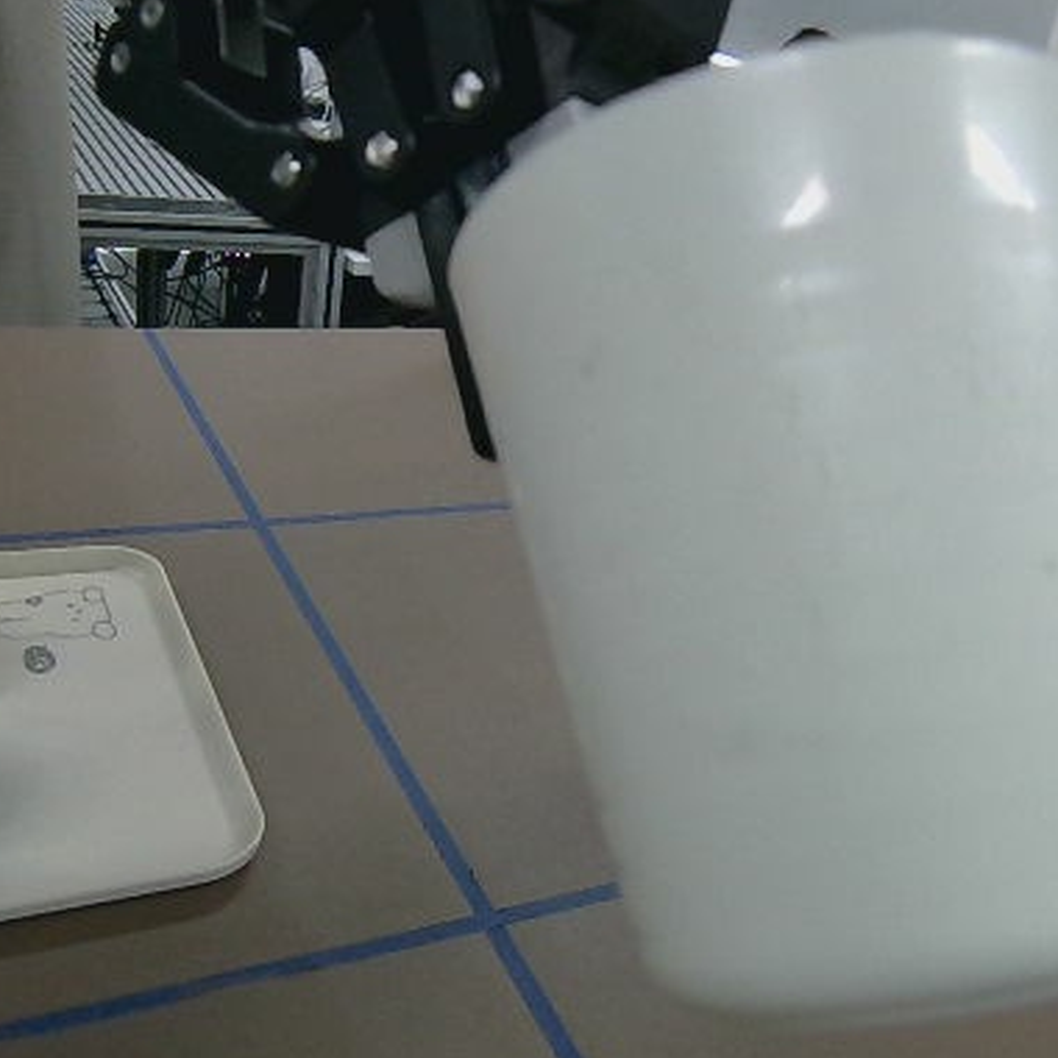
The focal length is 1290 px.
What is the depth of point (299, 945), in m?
0.559
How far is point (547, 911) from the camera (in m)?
0.602
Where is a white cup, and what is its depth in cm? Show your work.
Location: (797, 321)
Endpoints: (757, 63), (908, 1017)
Size in the image = sqrt((908 - 757)^2 + (1017 - 63)^2) = 966 px
Real size ≈ 14.2 cm
Depth = focal length * real size / size in the image = 1290 * 14.2 / 966 = 19.0 cm
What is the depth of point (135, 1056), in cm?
49.5
